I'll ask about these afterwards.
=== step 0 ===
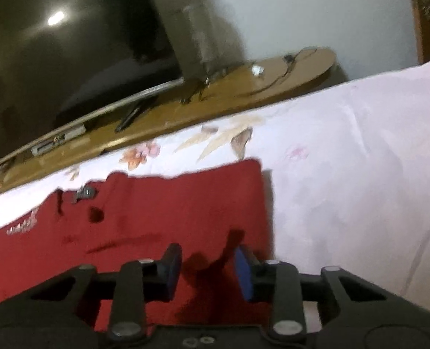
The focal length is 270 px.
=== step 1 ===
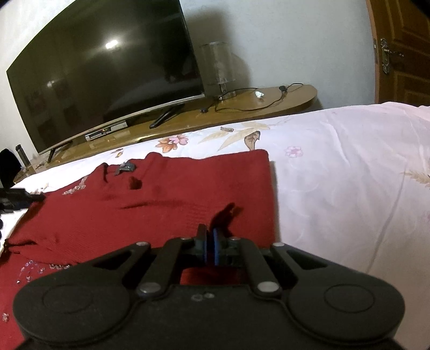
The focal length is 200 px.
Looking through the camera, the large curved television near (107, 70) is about 27 in away.
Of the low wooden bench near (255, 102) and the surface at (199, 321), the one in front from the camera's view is the surface at (199, 321).
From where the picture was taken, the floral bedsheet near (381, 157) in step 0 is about 9 in away.
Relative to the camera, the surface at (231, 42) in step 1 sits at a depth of 31 in.
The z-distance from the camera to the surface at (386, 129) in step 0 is 10 in.
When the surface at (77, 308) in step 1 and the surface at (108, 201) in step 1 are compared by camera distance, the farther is the surface at (108, 201) in step 1.
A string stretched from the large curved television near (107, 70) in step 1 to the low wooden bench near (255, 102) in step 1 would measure 25 in.
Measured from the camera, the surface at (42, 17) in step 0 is 25 in away.
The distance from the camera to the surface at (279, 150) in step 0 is 11 in.
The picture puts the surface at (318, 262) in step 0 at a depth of 6 in.
